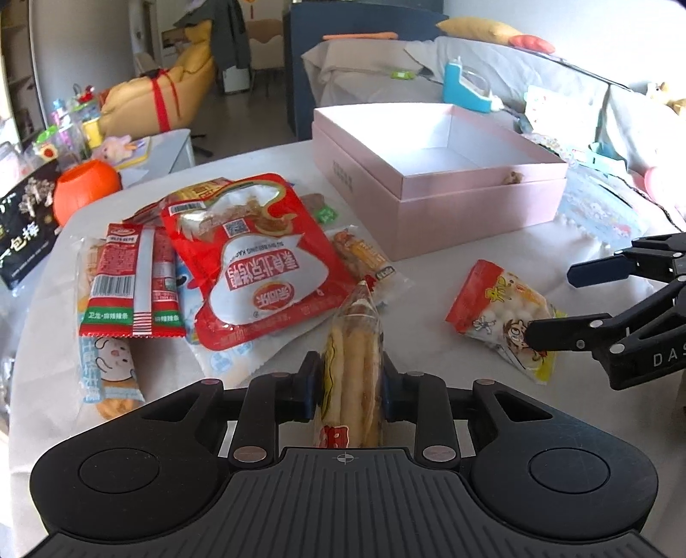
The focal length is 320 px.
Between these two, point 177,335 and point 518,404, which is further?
point 177,335

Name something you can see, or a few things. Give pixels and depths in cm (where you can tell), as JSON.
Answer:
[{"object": "orange pumpkin pot", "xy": [86, 189], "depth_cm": 40.7}, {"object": "open pink box", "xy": [433, 172]}, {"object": "black printed bag", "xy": [22, 232]}, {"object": "cloth", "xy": [436, 315], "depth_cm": 19.6}, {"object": "big red pouch", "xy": [257, 266], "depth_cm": 17.7}]

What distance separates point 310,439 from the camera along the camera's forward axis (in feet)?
0.453

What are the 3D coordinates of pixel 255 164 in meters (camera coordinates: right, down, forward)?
(-0.109, -0.147, 0.364)

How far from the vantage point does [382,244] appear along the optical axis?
0.785 ft

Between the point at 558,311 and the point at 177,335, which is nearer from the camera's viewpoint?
the point at 177,335

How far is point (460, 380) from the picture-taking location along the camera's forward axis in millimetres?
162

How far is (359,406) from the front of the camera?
10.2cm

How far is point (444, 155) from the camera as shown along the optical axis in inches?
15.14

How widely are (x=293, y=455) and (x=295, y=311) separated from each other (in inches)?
4.72

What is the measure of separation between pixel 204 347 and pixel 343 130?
20.6 centimetres

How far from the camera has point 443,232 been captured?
23.5 cm

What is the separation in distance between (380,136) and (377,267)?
0.233 m

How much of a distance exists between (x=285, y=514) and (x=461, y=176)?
0.222 m

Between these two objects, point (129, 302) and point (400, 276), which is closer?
point (129, 302)

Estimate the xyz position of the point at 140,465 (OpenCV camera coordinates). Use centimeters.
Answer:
(-4.3, 3.8, 5.0)

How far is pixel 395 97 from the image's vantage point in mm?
999

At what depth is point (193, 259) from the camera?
182mm
